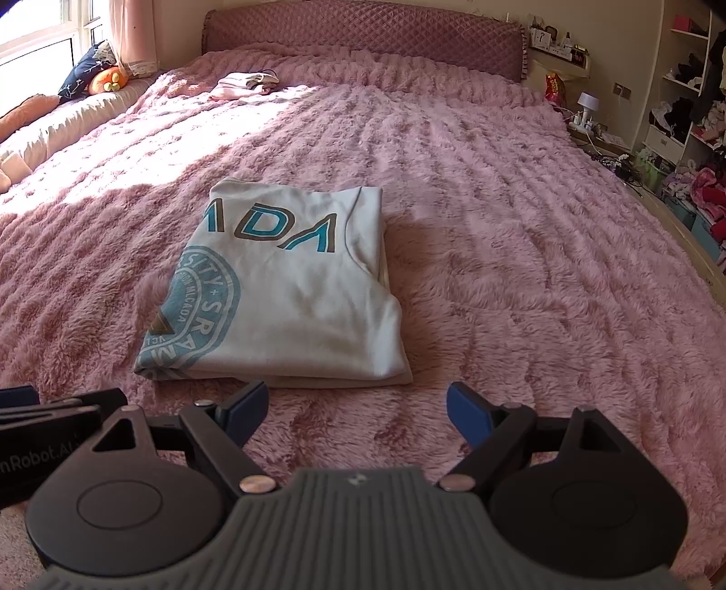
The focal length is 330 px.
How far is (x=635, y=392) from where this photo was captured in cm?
26.5

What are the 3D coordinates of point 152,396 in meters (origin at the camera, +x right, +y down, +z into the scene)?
(-0.170, 0.076, 0.237)

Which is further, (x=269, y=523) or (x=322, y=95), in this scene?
(x=322, y=95)

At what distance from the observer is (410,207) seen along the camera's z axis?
0.483 m

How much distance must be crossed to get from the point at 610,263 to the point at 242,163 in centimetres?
67.2

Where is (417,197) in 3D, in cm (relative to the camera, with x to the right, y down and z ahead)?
(9.2, -16.8, 50.7)

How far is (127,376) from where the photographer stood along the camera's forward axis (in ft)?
0.823

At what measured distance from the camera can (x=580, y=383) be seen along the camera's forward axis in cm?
27.9

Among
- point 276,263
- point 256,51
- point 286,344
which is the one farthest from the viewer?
point 256,51

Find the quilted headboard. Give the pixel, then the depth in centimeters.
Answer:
(363, 38), 149.9 centimeters

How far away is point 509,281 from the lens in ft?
1.257

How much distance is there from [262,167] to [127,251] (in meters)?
0.295

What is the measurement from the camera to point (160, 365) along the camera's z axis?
23.3 cm

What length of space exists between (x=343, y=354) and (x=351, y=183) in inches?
13.73

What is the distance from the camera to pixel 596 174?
75.4cm

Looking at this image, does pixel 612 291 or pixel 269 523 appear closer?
pixel 269 523

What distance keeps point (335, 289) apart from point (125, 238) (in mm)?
340

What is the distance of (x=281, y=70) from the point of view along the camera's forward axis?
1.361 meters
